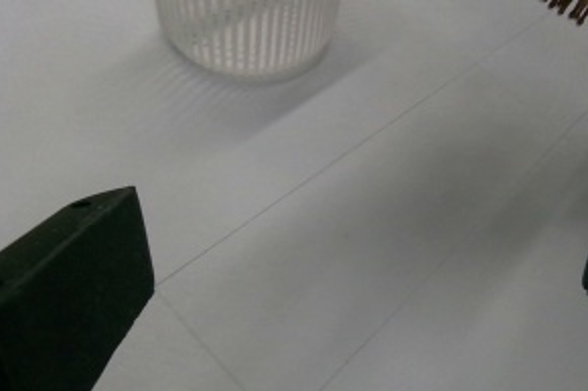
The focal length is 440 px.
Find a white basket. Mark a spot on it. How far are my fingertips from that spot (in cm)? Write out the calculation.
Where the fingertips would meet: pixel (360, 224), depth ≈ 10.8 cm
White basket: pixel (250, 37), depth ≈ 26.7 cm
Ahead = object depth - fingertip depth = 26.7 - 10.8 = 15.9 cm
Right of the fingertips ≈ -6.0 cm
Down from the fingertips ≈ -12.1 cm
Straight-line distance = sqrt(ahead^2 + right^2 + down^2) = sqrt(15.9^2 + (-6.0)^2 + (-12.1)^2) = 20.9 cm
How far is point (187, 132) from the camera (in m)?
0.266
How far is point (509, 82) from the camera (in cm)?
36.5
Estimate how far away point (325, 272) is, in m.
0.242
